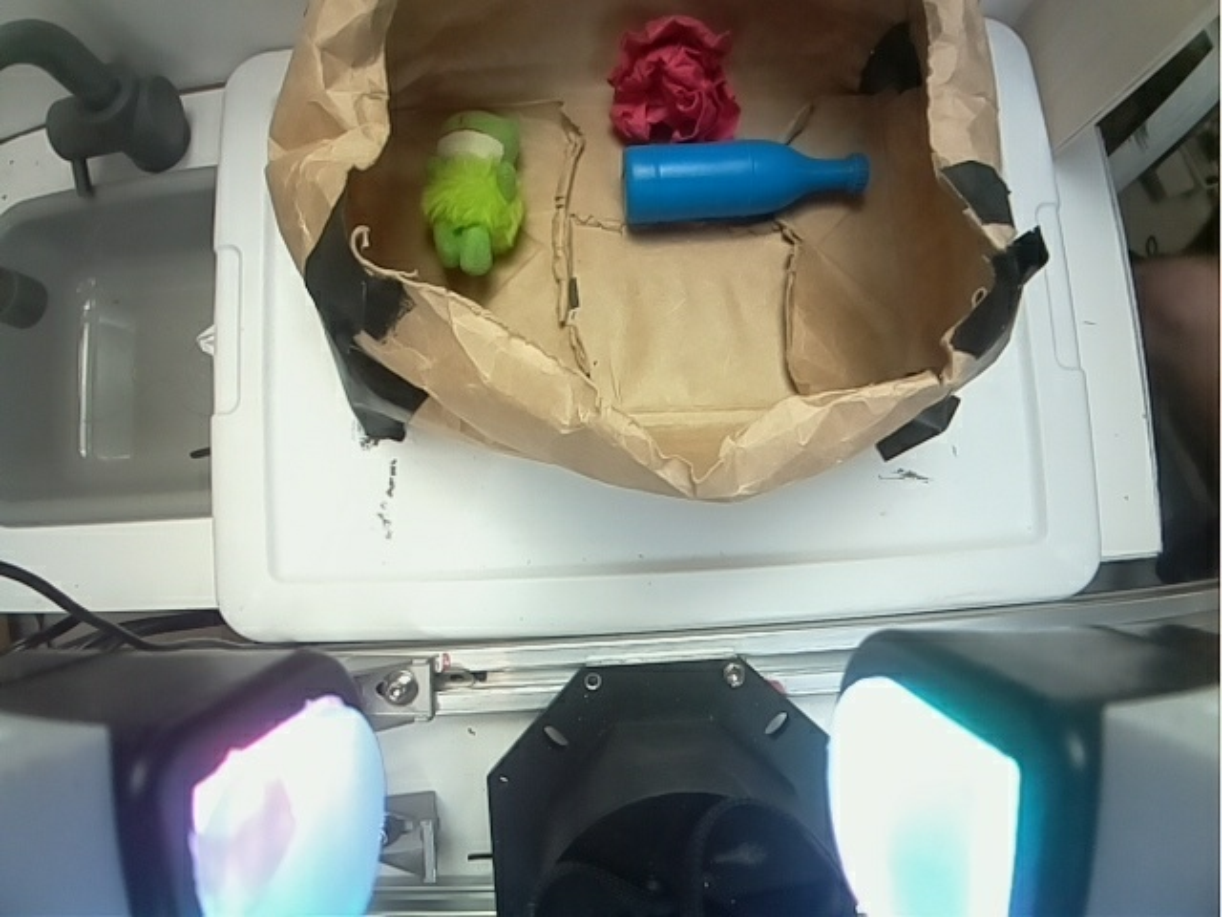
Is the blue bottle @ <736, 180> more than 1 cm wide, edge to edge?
Yes
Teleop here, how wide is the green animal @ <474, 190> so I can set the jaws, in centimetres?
Roughly 4.2 cm
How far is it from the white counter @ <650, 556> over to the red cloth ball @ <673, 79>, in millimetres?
Roughly 211 mm
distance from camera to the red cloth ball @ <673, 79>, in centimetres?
Roughly 26.8 cm
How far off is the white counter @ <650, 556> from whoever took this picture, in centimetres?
Roughly 28.6 cm
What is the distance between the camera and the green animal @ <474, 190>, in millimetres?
Roughly 267 mm
